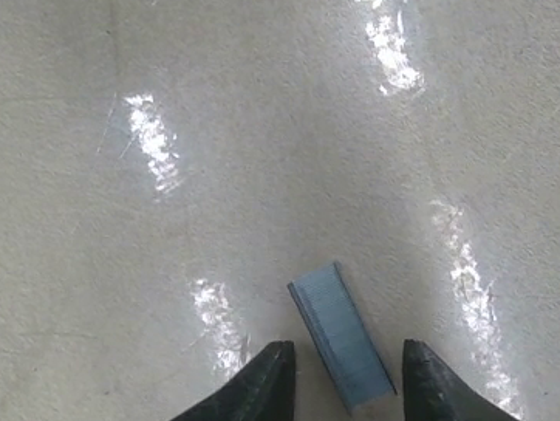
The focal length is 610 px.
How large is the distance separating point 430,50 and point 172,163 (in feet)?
0.22

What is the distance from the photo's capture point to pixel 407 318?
14.6 centimetres

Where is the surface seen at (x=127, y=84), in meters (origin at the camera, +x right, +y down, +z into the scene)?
(-0.036, -0.030, 0.156)

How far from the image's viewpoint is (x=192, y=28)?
0.506 ft

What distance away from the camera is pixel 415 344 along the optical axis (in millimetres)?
135

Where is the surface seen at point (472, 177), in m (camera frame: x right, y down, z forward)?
(0.047, -0.008, 0.145)

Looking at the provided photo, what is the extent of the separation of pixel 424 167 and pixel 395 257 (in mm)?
23

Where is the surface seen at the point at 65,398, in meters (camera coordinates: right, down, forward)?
(-0.055, 0.048, 0.158)

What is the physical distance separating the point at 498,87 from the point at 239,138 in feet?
0.21

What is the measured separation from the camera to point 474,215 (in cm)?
14.5

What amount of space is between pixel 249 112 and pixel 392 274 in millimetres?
52

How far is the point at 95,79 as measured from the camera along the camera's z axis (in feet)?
0.52

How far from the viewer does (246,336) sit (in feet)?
0.50

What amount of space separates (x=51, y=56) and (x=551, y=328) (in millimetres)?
139

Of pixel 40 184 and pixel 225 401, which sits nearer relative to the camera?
pixel 225 401

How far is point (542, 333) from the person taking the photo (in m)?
0.14

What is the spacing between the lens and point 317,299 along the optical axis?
0.15 m

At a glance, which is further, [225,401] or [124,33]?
[124,33]

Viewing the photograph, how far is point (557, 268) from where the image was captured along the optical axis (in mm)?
142

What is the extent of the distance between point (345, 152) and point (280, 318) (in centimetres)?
4.4
